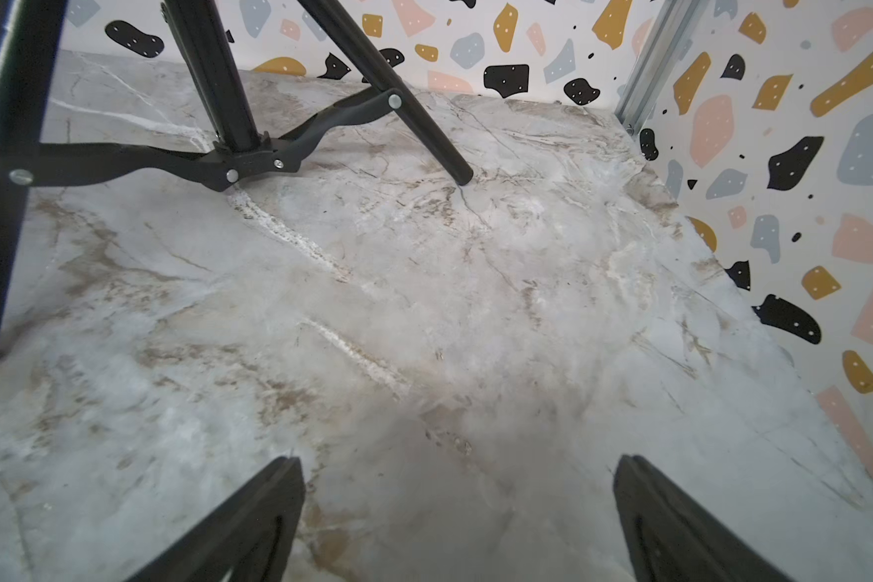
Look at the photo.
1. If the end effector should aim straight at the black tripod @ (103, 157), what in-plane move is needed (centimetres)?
About 16.5 centimetres to the left and 6.7 centimetres up.
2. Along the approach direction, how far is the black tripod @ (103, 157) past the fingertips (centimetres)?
Around 9.6 centimetres to go.
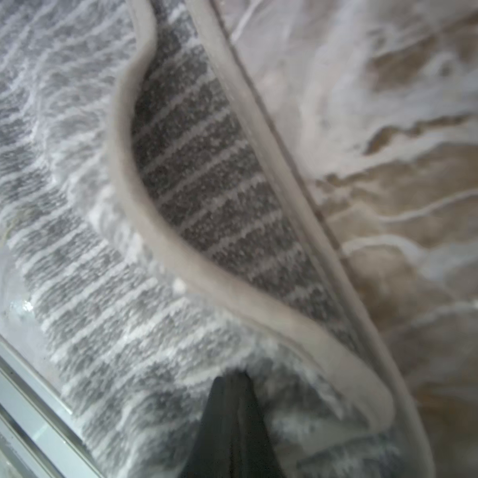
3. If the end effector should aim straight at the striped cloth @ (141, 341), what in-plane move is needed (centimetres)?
About 3.4 centimetres to the left and 1.2 centimetres up.
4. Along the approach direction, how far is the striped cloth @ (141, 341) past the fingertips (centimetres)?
Around 0.9 centimetres to go.
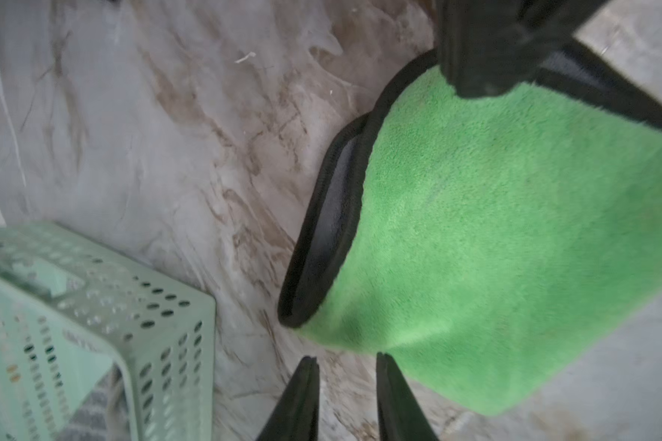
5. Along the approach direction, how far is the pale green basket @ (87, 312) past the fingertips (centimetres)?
Around 7.1 centimetres to go.
